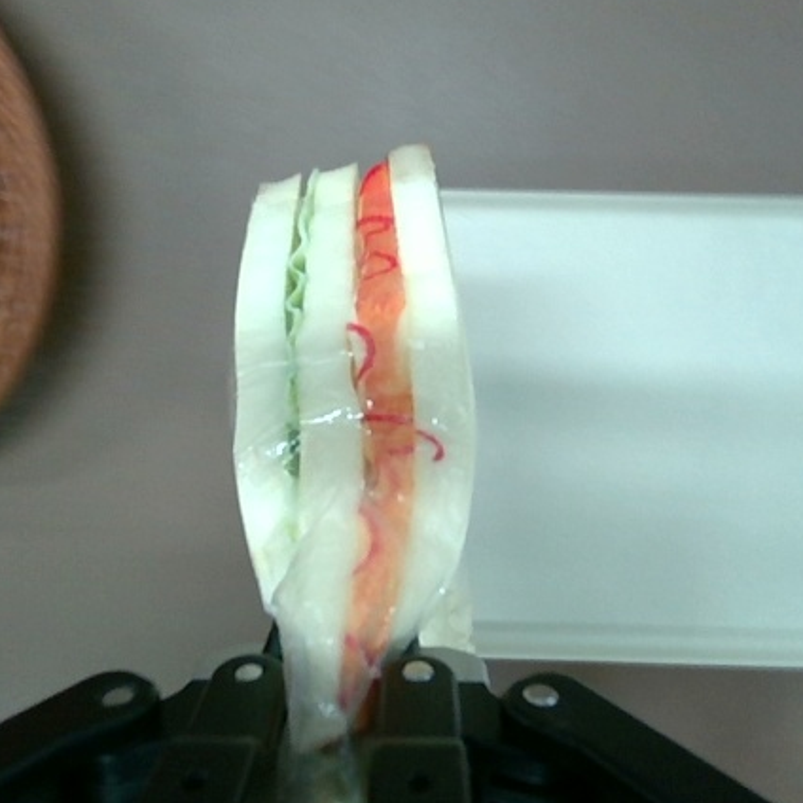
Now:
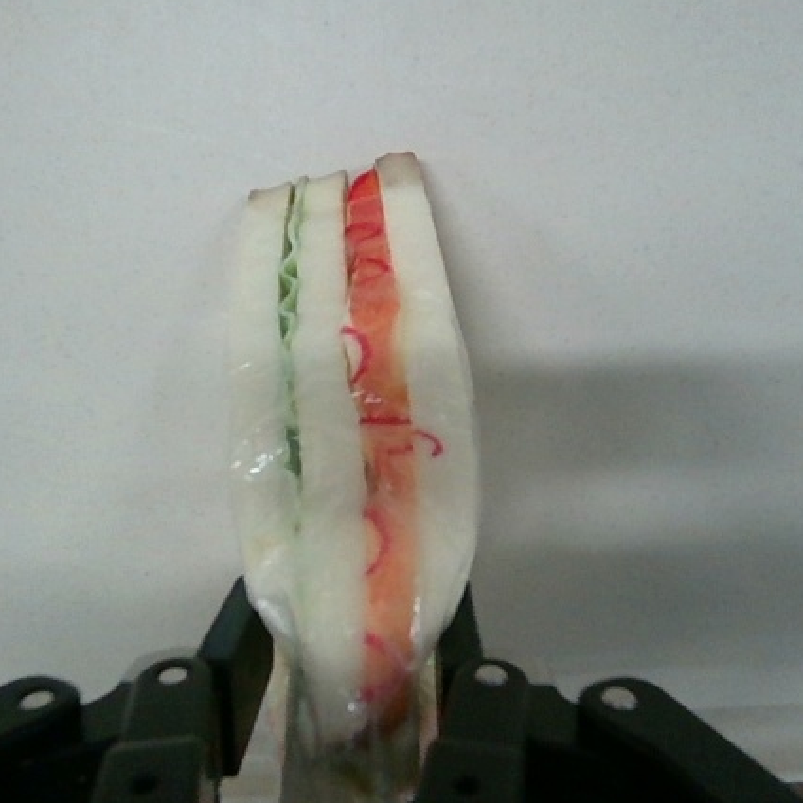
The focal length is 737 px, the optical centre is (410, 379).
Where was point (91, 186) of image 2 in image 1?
[583, 336]
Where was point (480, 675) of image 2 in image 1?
on the gripper
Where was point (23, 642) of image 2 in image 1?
[487, 566]
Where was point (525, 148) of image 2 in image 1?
out of view
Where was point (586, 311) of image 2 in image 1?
out of view
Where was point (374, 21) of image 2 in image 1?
[742, 275]
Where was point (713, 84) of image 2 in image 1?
out of view
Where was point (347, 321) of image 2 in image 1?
moved
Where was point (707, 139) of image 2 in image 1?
out of view
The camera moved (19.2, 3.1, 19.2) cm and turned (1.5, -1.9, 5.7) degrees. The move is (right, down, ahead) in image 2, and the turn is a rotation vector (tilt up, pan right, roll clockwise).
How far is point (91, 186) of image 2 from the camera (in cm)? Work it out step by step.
Same point in image 1: (583, 336)
Lens distortion: small
Corrected for the turn = (583, 336) rotated by (-1.5, 1.9, -5.7) degrees = (604, 337)
Disparity in x = 604 − 91 = 513 px
Pixels from centre = 604 − 410 = 194 px
Depth = (focal length × move right − pixels from centre × move ahead) ÷ disparity = (737 × 19.2 − 194 × 19.2) ÷ 513 = (14150.4 − 3724.8) ÷ 513 = 10425.6 ÷ 513 = 20.3 cm
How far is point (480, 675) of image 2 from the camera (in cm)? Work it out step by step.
Same point in image 1: it moves with the camera, so can't triangulate
Estimated depth ≈ 11.6 cm
